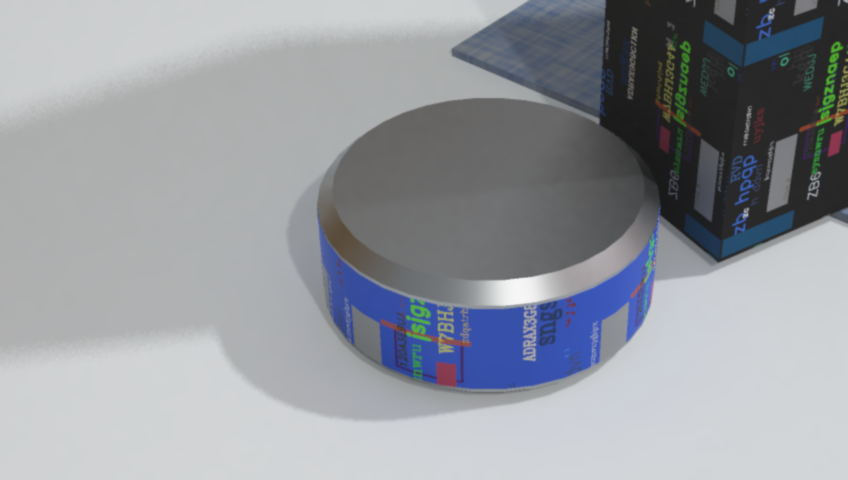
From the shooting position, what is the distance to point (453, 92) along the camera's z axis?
47.4 cm

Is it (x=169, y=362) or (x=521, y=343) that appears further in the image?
(x=169, y=362)

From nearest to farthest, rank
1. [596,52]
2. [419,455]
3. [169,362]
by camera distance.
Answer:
[419,455]
[169,362]
[596,52]

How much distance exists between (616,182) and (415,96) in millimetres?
114

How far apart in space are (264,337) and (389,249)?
0.162 feet

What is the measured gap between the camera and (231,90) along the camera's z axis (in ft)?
1.568

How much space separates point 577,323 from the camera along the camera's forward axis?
35.4 centimetres

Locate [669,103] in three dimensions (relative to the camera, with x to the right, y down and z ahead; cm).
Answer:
(6.3, -3.5, 39.3)

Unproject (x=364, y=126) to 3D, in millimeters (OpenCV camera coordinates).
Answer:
(-18, -34, 460)

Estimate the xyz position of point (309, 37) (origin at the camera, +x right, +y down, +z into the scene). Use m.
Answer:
(-0.038, -0.067, 0.503)

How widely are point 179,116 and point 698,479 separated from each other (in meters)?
0.207

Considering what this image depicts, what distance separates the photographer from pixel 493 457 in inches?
13.78

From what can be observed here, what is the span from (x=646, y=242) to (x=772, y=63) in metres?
0.053

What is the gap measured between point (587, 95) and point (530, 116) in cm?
7.1

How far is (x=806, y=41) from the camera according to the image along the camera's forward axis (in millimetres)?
369

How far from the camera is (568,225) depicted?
361 millimetres

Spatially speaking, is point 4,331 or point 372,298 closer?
point 372,298

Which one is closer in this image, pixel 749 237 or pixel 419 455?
pixel 419 455

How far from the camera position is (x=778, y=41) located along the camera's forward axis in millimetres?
363

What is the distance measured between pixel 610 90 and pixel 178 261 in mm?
126

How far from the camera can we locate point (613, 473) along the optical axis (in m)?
0.345

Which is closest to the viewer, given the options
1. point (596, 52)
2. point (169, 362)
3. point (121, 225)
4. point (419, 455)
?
point (419, 455)

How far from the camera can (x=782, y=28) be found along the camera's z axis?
0.362 meters
